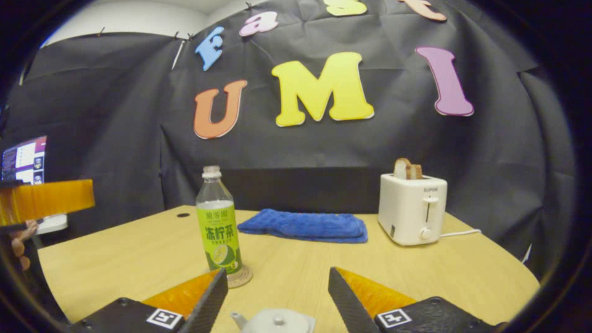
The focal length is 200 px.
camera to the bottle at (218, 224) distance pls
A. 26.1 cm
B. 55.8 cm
A
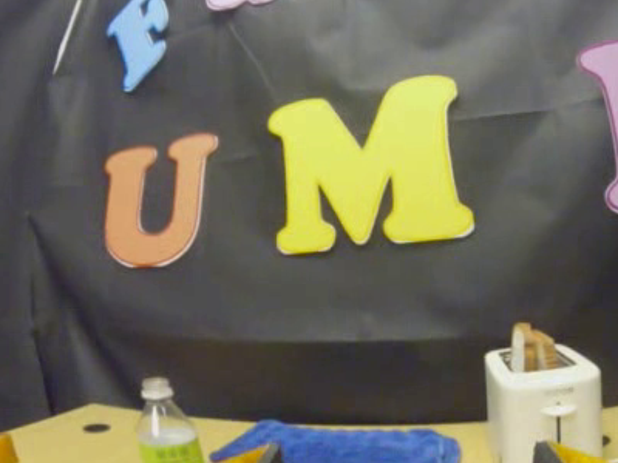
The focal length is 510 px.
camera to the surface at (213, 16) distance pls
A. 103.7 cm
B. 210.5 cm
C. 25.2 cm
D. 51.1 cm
A
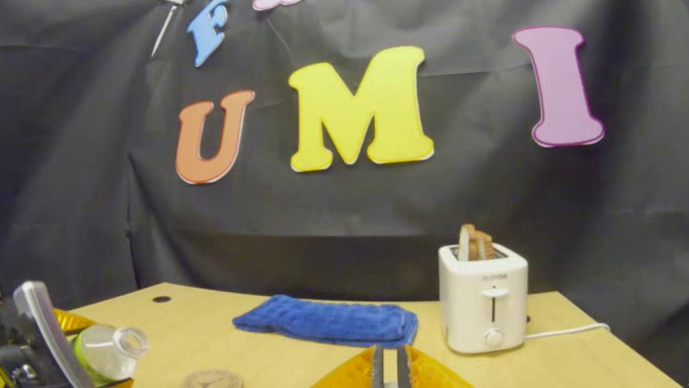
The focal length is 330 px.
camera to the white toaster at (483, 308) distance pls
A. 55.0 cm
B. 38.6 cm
B
